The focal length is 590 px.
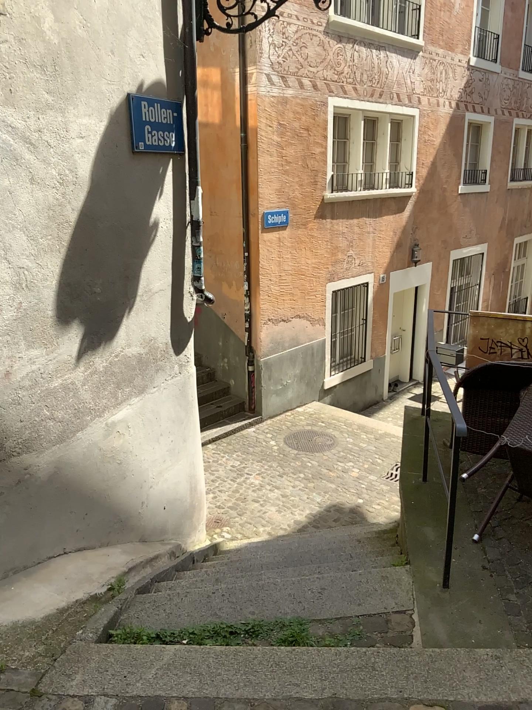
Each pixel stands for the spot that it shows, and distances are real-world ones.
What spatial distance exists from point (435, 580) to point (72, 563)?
1.91 m

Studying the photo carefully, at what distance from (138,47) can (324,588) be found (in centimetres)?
303

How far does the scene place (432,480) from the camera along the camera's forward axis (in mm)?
4066

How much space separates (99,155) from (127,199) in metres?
0.32

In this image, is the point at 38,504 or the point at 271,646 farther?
the point at 38,504

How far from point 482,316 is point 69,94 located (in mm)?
3398

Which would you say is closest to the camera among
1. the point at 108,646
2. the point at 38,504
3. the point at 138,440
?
the point at 108,646

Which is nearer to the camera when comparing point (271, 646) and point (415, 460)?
point (271, 646)

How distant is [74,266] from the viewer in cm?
299

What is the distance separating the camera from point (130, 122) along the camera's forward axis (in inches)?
127

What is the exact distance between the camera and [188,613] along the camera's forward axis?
2758 mm

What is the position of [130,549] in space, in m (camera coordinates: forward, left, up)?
(3.55, 0.82, -1.18)

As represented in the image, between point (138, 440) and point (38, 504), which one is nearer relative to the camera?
point (38, 504)

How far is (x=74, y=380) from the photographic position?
3127 mm

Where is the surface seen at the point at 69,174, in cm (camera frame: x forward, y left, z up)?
(288, 97, 87)

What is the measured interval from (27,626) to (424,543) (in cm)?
208

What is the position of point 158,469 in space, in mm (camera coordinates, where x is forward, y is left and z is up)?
(3980, 736, -780)

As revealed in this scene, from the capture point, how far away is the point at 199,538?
4.45m

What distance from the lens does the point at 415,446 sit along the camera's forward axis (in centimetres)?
438

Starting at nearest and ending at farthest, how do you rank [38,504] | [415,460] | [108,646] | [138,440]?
[108,646] → [38,504] → [138,440] → [415,460]

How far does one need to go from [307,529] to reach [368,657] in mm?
2203

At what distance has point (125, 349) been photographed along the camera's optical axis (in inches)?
138

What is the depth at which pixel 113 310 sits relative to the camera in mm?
3330
